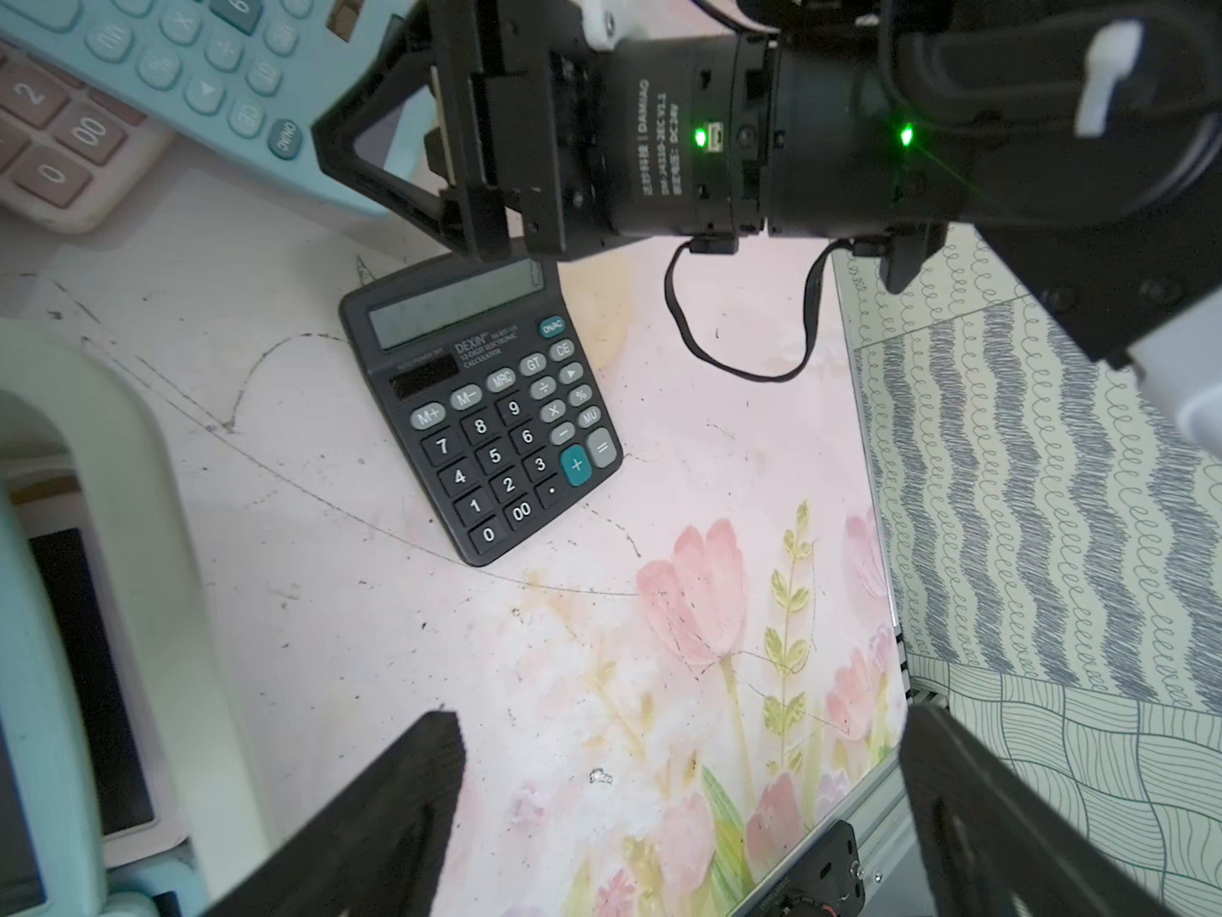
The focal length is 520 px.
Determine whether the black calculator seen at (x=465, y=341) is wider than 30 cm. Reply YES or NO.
NO

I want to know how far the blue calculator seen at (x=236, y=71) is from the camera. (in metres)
0.225 m or so.

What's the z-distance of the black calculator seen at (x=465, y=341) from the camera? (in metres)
0.278 m.

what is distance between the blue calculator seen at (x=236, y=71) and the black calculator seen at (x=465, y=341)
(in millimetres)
They're about 139 mm apart.

